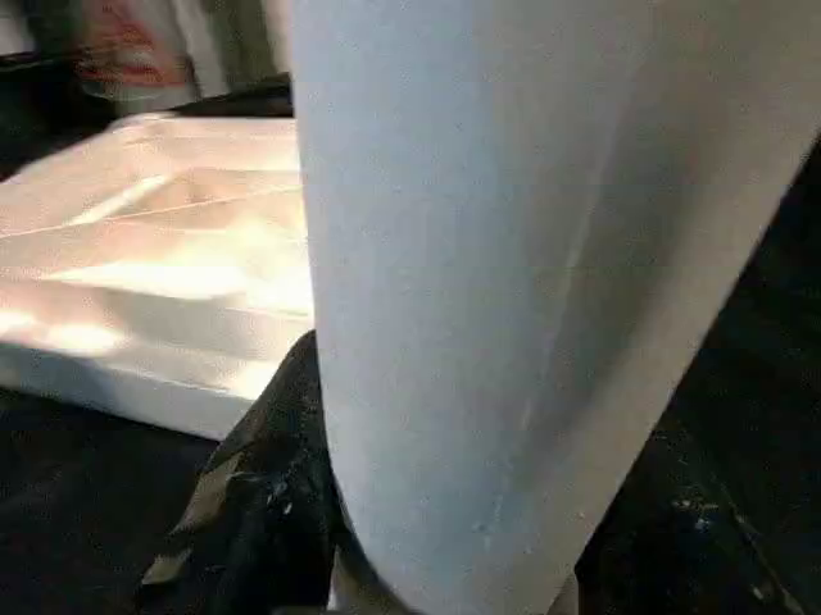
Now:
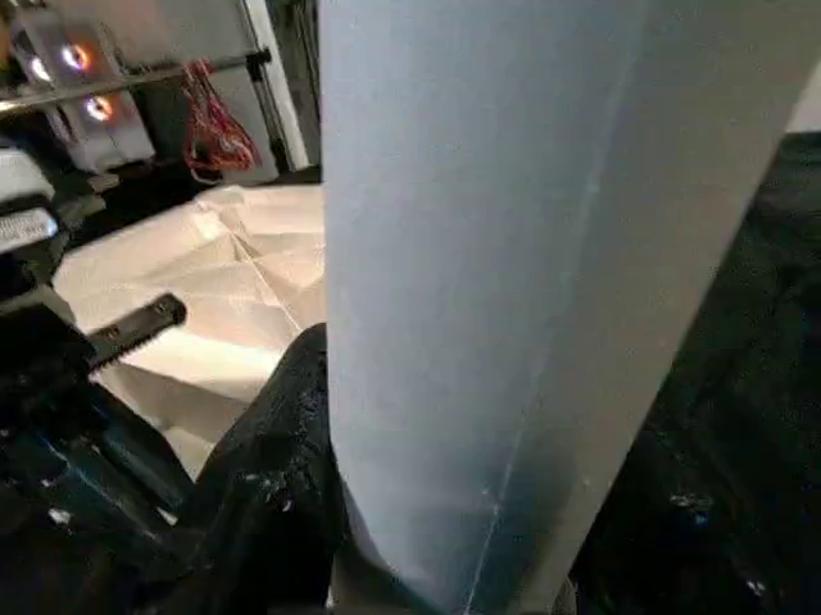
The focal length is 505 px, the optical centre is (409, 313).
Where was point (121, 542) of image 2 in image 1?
hidden
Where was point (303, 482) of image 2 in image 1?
on the gripper
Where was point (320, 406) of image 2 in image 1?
on the gripper
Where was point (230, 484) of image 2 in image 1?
on the gripper
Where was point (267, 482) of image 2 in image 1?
on the gripper
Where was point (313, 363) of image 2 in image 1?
on the gripper
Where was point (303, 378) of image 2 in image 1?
on the gripper
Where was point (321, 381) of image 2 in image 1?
on the gripper
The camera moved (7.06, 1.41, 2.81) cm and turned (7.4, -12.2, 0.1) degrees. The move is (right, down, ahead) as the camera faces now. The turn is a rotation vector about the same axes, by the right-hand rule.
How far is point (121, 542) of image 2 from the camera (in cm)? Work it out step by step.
Same point in image 1: hidden, so can't triangulate
Depth by eye ≈ 17.9 cm
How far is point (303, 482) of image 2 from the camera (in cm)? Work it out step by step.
Same point in image 1: it moves with the camera, so can't triangulate
Depth by eye ≈ 6.5 cm
